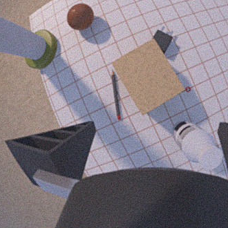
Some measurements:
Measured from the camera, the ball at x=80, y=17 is 231 millimeters away.
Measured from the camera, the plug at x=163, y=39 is 236 millimeters away.
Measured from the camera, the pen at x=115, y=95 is 282 millimeters away.
